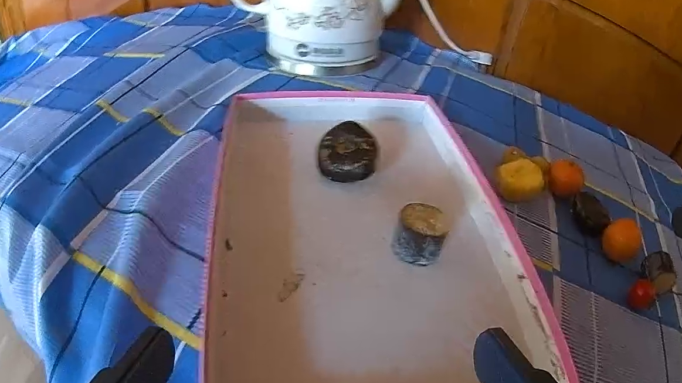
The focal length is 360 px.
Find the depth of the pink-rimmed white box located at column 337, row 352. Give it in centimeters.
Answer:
The depth is 18.4 cm.
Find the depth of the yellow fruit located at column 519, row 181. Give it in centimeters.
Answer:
The depth is 27.3 cm.
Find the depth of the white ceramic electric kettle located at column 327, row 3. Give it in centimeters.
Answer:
The depth is 34.8 cm.
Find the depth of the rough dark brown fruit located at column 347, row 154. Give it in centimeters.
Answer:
The depth is 26.0 cm.
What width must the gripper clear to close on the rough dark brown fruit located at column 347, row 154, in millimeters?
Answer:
Probably around 45 mm.
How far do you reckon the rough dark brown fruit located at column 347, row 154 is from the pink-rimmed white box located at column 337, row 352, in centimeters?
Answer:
About 14.2 cm.
